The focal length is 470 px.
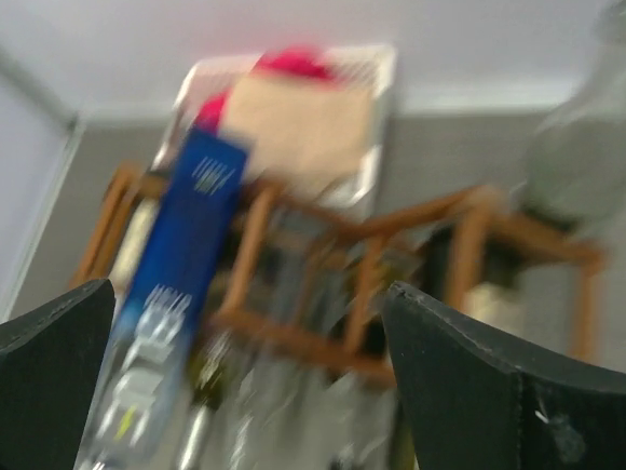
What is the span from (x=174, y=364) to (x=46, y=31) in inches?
22.88

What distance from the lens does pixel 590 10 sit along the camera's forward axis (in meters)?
0.498

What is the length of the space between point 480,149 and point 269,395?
389 mm

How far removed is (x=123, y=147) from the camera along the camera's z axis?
2.506 feet

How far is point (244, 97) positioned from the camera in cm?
57.0

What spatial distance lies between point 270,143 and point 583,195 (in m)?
0.319

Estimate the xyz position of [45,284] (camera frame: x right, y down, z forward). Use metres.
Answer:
(-0.425, 0.079, 0.695)

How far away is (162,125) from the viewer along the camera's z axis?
75.8cm

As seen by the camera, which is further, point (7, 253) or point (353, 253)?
point (7, 253)

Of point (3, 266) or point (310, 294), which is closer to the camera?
point (310, 294)

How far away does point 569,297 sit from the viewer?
0.499 meters

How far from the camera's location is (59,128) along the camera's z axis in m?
0.851

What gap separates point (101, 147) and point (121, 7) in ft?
0.890

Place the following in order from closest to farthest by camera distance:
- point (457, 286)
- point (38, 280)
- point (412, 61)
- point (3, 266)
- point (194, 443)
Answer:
point (457, 286), point (194, 443), point (412, 61), point (38, 280), point (3, 266)

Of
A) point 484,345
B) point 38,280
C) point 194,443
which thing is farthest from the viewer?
point 38,280

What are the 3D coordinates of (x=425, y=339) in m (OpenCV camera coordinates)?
(0.027, 0.025, 0.117)

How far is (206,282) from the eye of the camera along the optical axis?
375 mm

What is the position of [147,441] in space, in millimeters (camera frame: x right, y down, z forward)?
(-122, 152, 329)

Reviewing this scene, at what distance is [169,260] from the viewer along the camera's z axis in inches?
14.27

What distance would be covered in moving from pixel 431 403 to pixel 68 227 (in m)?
0.754

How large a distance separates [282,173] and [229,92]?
0.435ft

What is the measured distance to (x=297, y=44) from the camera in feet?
1.975

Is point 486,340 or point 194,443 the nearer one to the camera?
point 486,340
